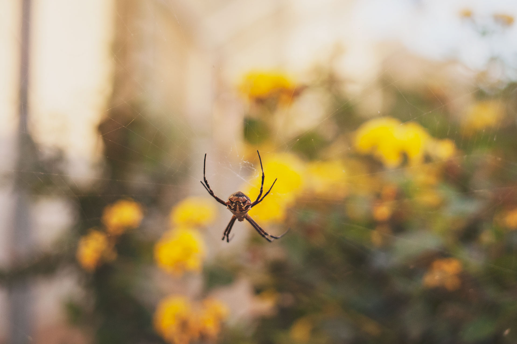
1. Given the spider @ column 241, row 206 and pixel column 91, row 294, return the one farther from the camera. Answer in a sentence.
Pixel column 91, row 294 lies farther out.
2. Checking: how far is pixel column 336, row 154 from the spider @ column 241, row 206 in centimeters? Answer in a sentence.
I get 5.6 cm.
3. Say how far pixel column 316, row 54 is from pixel column 115, row 274. Report lengths in centimeters. Answer in a sentence.
It's about 17.1 cm.
4. From this vantage point, how far off is pixel column 336, row 154 in centimeters? Answer in a sentence.
It's about 16.9 cm away.
5. How far into the scene is pixel column 115, row 274, counting from the camera in centimeters? Answer in a sentence.
I'd say 20.1 cm.
6. How far is pixel column 316, row 54 from where the picture was taken in centimeters? Tell me briefly.
Maybe 18.1 cm.
